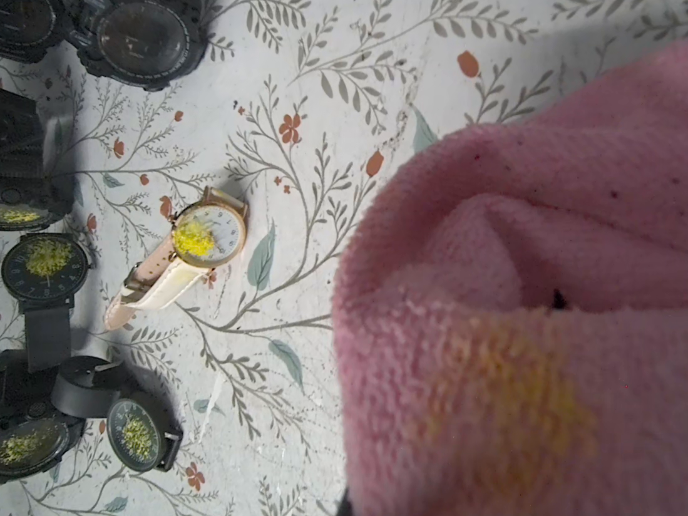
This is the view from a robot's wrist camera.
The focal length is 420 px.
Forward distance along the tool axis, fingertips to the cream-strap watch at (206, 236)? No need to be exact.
Roughly 11 cm.
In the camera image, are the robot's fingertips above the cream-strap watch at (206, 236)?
No.
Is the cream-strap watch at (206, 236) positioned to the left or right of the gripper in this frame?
Left.
